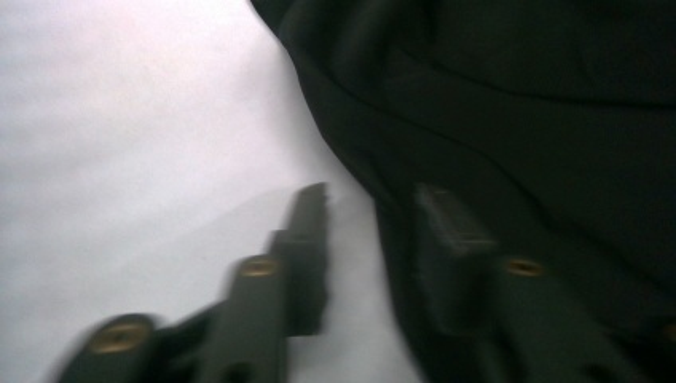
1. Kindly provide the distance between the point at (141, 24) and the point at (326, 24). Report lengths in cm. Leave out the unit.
7.6
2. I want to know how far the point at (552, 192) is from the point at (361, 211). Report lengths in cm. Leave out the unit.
6.4
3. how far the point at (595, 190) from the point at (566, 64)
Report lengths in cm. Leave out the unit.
6.1
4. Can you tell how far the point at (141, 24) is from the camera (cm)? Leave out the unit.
13.9
